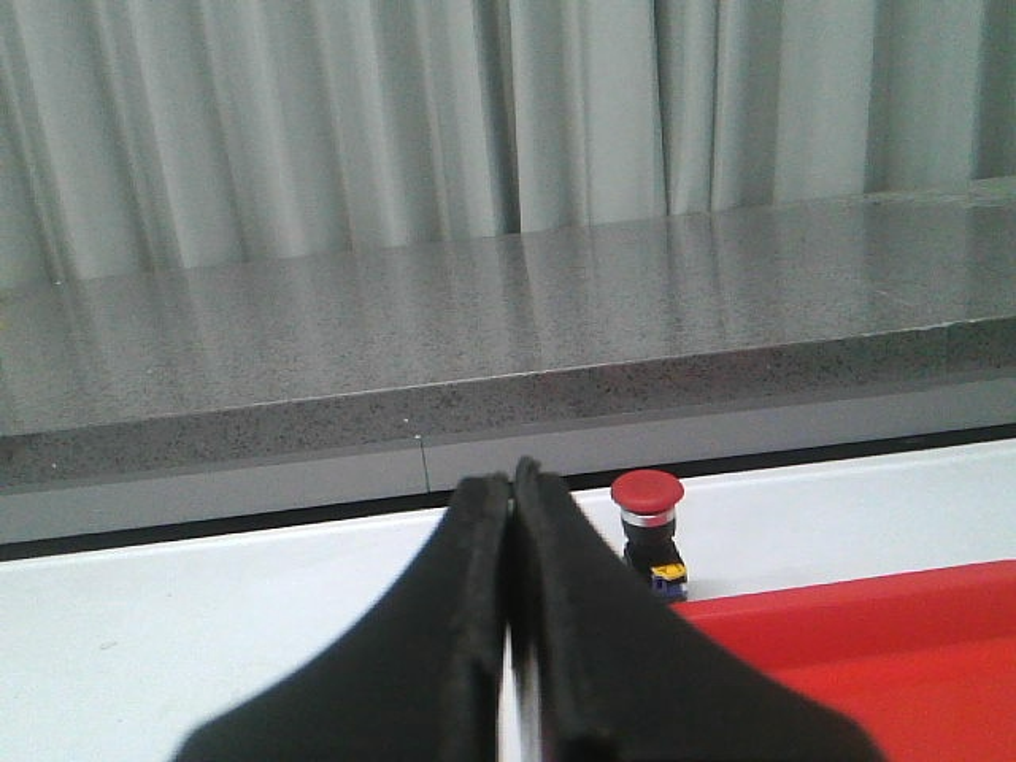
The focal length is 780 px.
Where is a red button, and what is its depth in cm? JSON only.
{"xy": [643, 491], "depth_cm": 41.8}
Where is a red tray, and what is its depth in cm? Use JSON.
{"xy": [908, 651], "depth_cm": 38.5}
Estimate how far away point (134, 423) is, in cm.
54.9
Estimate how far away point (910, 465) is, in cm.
55.9
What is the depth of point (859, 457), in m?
0.598
